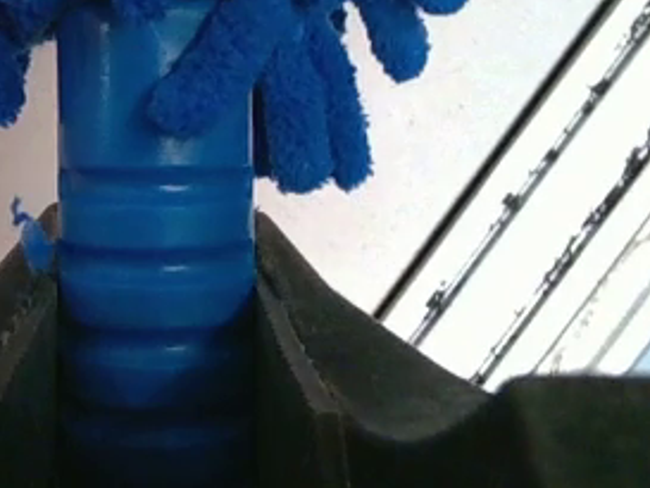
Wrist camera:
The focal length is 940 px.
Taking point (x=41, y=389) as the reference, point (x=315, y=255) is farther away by 32.3 centimetres.
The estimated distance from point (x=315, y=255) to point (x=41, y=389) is 32.4 centimetres.
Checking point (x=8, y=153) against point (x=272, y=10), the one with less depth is point (x=272, y=10).
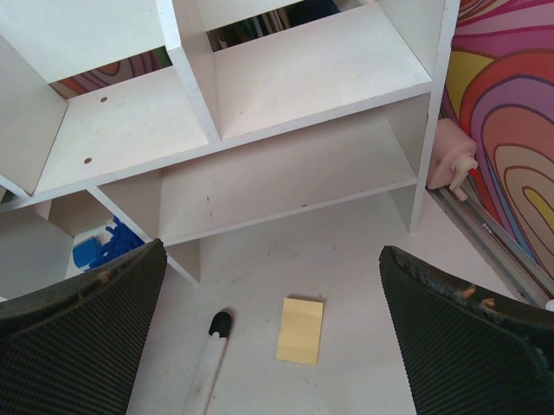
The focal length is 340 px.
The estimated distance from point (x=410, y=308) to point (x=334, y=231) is 38.8 centimetres.
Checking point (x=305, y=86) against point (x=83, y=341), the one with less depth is point (x=83, y=341).
